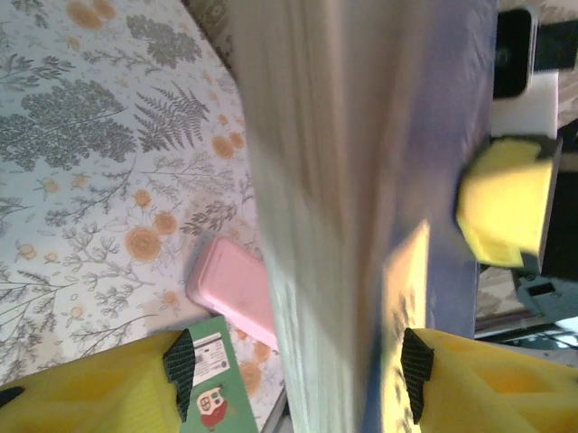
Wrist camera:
Query: ok so point (15, 263) and point (237, 340), which one is further away from the camera in this shot
Return JSON.
Result: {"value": "point (237, 340)"}
Query: If I'm looking through this camera, how far away is point (41, 227), in inches? Return JSON.
Result: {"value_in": 12.6}
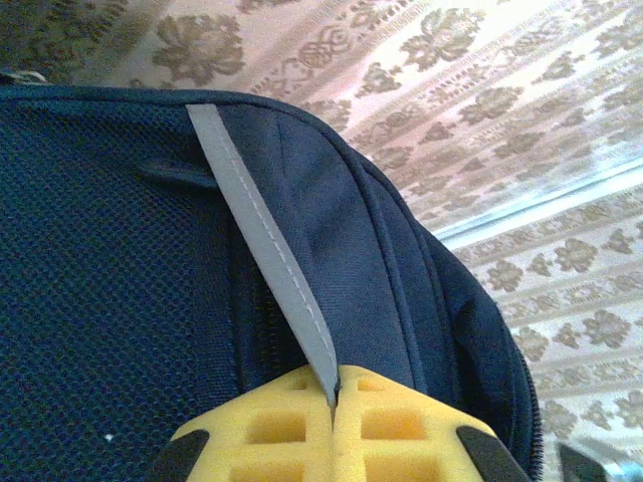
Query: ok so point (526, 25) and point (173, 316), which one is further away from the camera in this shot
Return JSON.
Result: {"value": "point (526, 25)"}
Query: If I'm looking through this camera, how far away is point (144, 413), in inches? Return JSON.
Result: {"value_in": 3.6}
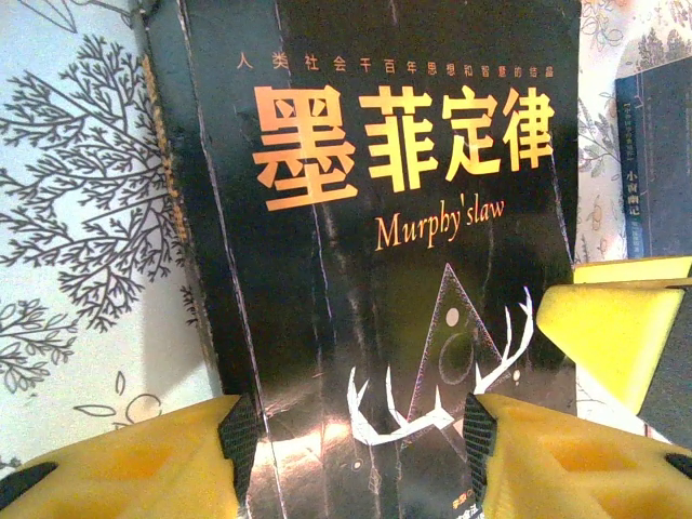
Query: ok so point (25, 314) and point (441, 381), which one is further away from the camera in this shot
Return JSON.
Result: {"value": "point (441, 381)"}
Query: If I'm looking through this camera, how far away is point (185, 69), in inches? Return JSON.
Result: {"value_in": 3.2}
